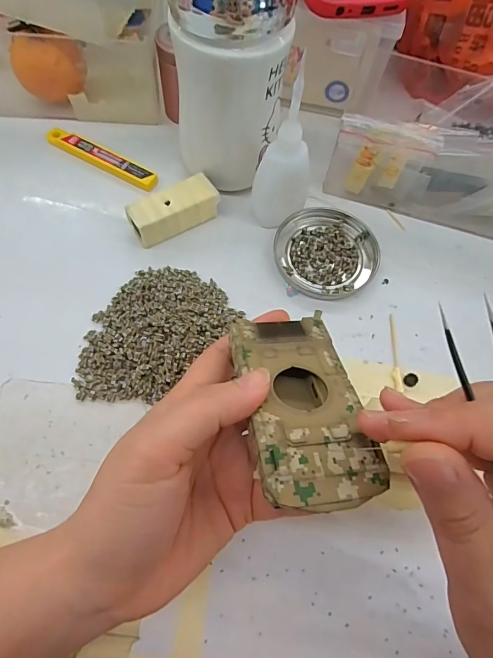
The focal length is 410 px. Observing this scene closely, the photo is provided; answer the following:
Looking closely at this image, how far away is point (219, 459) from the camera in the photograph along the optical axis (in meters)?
0.201

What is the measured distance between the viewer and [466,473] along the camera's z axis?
0.120 metres

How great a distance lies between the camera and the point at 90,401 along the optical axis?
26.4cm

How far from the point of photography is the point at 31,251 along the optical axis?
310 millimetres

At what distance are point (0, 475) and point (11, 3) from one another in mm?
352

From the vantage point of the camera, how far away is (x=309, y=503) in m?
0.148

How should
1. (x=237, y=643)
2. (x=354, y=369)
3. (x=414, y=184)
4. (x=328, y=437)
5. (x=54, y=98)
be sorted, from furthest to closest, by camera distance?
1. (x=54, y=98)
2. (x=414, y=184)
3. (x=354, y=369)
4. (x=237, y=643)
5. (x=328, y=437)

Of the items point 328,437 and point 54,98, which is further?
point 54,98

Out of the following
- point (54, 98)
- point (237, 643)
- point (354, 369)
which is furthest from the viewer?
point (54, 98)

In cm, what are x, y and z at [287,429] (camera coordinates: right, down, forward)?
(1.7, 4.1, 16.5)

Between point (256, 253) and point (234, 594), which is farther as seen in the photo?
point (256, 253)

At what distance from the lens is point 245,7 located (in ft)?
0.751

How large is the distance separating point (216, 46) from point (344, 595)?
328mm

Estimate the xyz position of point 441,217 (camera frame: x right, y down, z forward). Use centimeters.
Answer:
(16.0, -9.2, 33.8)

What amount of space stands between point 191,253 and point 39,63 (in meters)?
0.202

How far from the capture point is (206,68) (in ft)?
0.861

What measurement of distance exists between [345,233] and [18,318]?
25.4cm

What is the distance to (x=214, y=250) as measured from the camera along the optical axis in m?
0.318

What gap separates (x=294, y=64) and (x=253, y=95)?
11.8cm

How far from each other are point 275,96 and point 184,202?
95mm

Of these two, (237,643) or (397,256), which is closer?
(237,643)

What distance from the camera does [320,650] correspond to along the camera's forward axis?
0.712 ft

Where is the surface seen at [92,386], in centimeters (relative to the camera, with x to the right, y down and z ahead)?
(-10.0, 3.7, 26.5)
